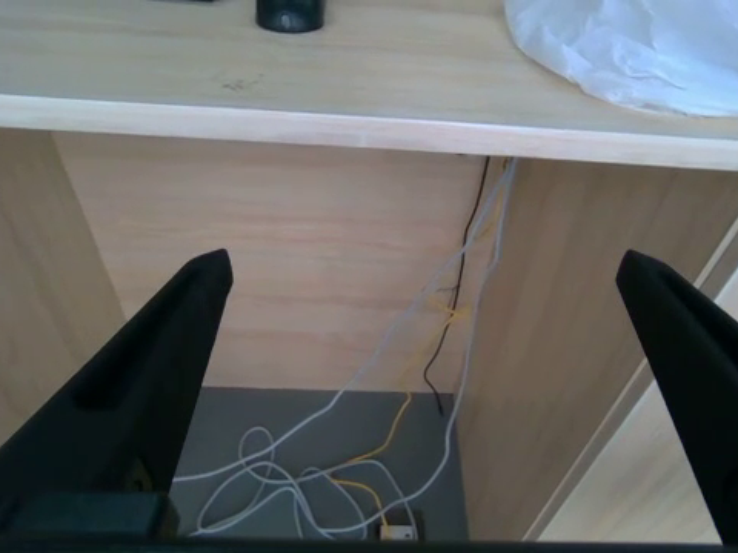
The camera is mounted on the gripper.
- Work out how far the counter at (x=208, y=77) is from the point at (x=288, y=297). Measure in inches. A rough figure will do.
- 31 inches
- Work out how far the point at (x=265, y=260) is from the point at (x=526, y=166). Measure in inches. A rough figure will do.
- 20 inches
- Work out how far the point at (x=472, y=175) is from the point at (x=360, y=271). Measure in inches. A rough figure will do.
- 12 inches
- Work out how far the point at (x=308, y=92) is from the point at (x=686, y=487). Measure in inches. A rough figure will do.
- 24 inches
- depth from camera for the counter at (x=208, y=77)
Measure in inches. A rough figure will do.
- 12 inches
- Is the point at (x=686, y=487) located more distant from the camera compared to the point at (x=308, y=92)? Yes or no?
- yes
- Camera-to-point at (x=265, y=260) range in inches? A rough figure will do.
- 40 inches
- Which of the two, the point at (x=360, y=271) or the point at (x=526, y=166), is further from the camera?
- the point at (x=360, y=271)
